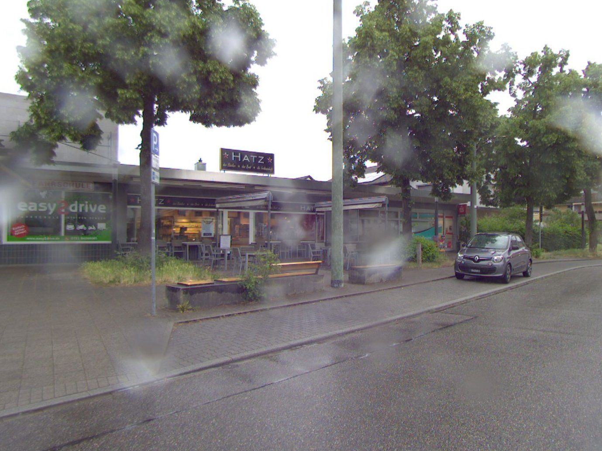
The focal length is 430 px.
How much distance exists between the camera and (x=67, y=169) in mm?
16949

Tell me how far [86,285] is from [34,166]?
25.9ft

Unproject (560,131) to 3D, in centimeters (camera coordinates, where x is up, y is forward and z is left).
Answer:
(468, 2194, -1345)

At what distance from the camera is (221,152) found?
20.0 metres

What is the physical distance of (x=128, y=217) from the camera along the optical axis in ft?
63.5

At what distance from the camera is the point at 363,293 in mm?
10267

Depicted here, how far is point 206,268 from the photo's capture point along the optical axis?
47.4 feet

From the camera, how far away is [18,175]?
55.7ft

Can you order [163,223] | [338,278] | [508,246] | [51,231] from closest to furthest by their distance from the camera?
[338,278], [508,246], [51,231], [163,223]

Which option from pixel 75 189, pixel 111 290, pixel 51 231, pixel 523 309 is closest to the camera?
pixel 523 309

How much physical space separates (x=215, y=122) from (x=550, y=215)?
1355 inches

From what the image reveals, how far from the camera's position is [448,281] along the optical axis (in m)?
12.6

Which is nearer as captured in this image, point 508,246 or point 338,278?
point 338,278

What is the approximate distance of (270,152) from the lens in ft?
69.7

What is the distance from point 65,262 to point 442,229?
74.4 feet

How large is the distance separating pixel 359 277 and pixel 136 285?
5.93 meters

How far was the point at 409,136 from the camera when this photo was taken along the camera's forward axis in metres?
18.6

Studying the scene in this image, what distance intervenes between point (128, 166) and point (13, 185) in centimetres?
428

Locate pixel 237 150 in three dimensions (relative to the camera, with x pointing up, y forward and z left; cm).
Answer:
(343, 2050, 300)

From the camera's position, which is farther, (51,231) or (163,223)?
(163,223)

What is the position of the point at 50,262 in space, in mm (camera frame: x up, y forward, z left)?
(-1385, 16843, 9652)

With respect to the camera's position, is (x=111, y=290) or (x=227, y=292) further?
(x=111, y=290)

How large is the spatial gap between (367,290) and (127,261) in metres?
7.40
